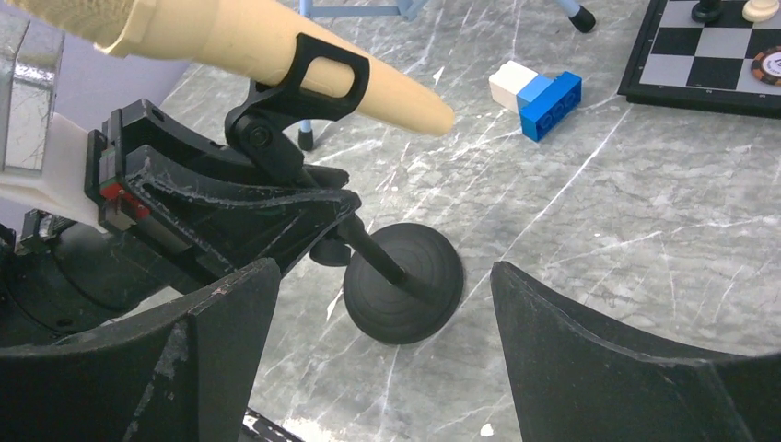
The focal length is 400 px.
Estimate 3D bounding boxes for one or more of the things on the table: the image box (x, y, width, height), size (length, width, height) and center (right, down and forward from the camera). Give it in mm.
blue toy brick: [519, 72, 63, 70], [66, 22, 32], [157, -109, 386] mm

